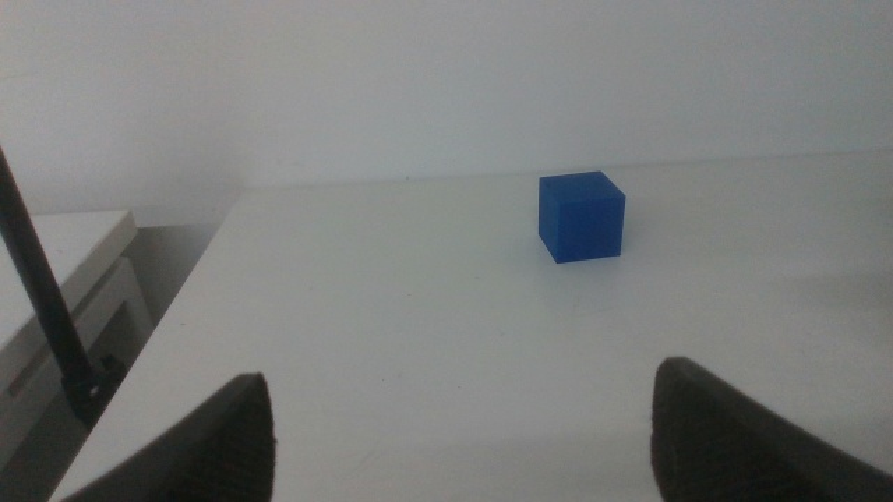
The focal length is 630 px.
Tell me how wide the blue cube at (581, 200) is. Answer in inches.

2.5 inches

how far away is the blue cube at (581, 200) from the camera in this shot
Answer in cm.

45.8 centimetres

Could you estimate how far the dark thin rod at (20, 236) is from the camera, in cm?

42.3 centimetres

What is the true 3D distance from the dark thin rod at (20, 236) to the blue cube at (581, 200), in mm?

385 millimetres

